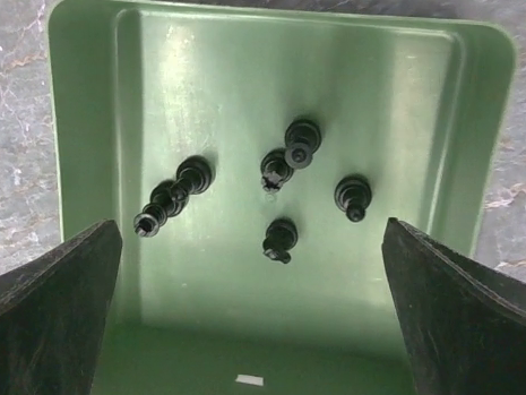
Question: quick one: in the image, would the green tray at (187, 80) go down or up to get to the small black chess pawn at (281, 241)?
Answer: Down.

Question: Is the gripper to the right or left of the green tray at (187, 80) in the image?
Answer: Right.

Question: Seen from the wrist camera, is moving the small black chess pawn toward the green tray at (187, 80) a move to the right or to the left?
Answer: Left.

